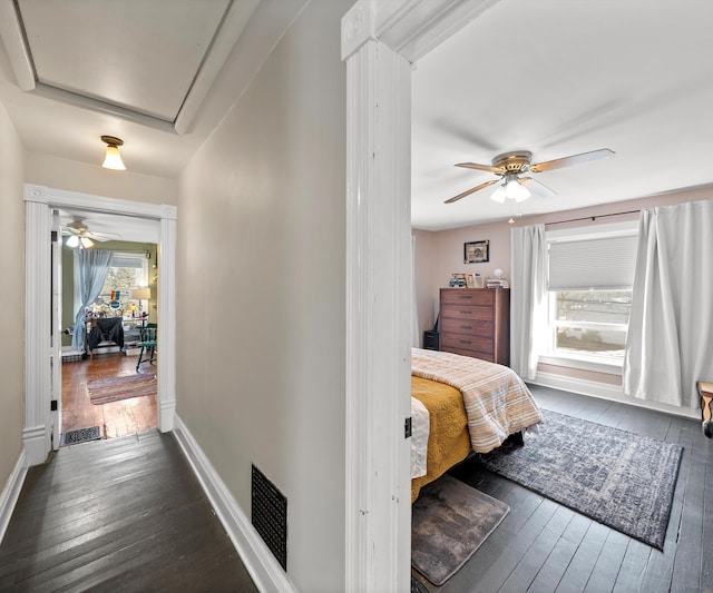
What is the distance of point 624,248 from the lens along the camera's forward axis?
3.86 meters

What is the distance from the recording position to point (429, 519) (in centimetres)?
189

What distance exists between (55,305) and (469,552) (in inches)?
133

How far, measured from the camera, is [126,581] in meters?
1.44

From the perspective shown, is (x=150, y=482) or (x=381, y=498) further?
(x=150, y=482)

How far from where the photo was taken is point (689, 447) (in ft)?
9.04

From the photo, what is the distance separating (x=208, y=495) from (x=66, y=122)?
2429 millimetres

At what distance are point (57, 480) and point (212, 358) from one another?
1382 millimetres

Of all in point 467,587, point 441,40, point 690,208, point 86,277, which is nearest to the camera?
point 441,40

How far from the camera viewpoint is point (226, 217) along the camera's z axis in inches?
72.9

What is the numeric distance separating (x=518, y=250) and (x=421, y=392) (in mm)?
3380

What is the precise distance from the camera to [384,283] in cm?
87

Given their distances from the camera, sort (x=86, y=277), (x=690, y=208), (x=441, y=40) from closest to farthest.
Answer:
1. (x=441, y=40)
2. (x=690, y=208)
3. (x=86, y=277)

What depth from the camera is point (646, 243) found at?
11.7 ft

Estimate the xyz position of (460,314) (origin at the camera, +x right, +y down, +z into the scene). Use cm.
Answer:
(155, 27, 480)

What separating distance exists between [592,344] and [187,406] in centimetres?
479

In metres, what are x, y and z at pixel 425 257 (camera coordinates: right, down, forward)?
(1.21, -0.69, 5.66)

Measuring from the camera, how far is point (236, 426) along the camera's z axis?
5.56 feet

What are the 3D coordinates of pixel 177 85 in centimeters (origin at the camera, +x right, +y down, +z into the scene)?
(-90, -107, 162)

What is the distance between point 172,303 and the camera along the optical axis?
288 cm

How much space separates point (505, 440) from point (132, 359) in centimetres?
636

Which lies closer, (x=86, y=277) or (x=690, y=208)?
(x=690, y=208)

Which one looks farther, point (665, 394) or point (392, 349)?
point (665, 394)
